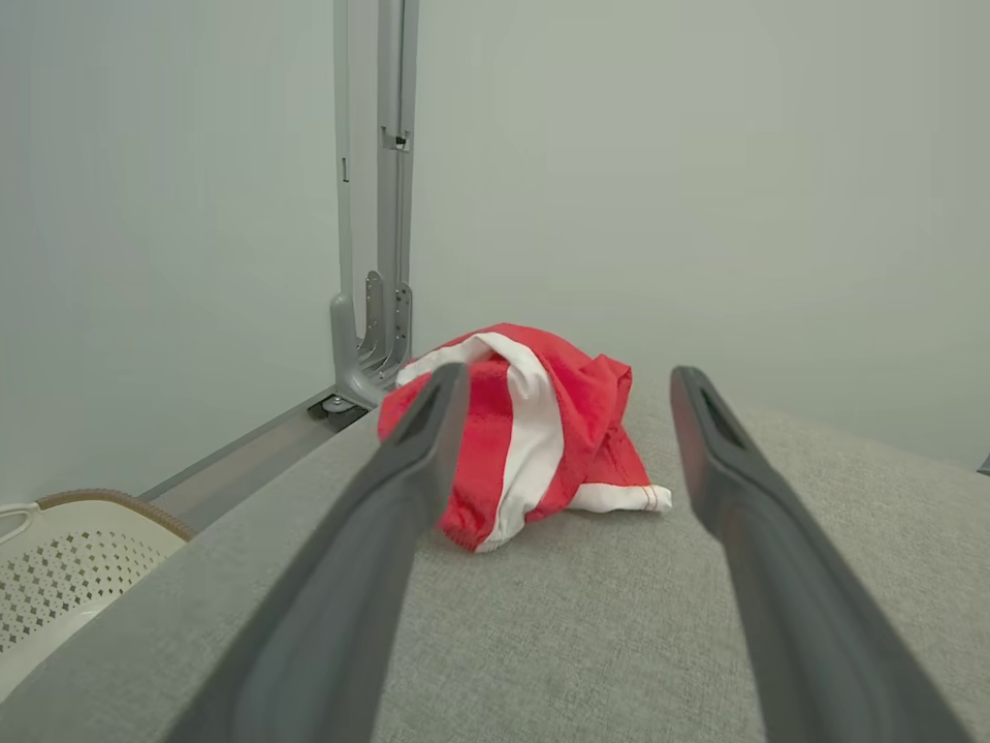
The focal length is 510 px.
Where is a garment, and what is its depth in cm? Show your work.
Location: (525, 435)
Opposite edges: (493, 326), (537, 521)
Size in pixels = √((537 − 493)² + (521 − 326)²) = 200 px
Actual size ≈ 11.2 cm
Distance = focal length × actual size ÷ size in pixels = 510 × 11.2 ÷ 200 = 28.6 cm
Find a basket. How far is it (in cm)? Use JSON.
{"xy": [10, 590], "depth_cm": 51.3}
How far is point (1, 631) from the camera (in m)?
0.51
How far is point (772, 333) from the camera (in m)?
0.73
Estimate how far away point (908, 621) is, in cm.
26.7
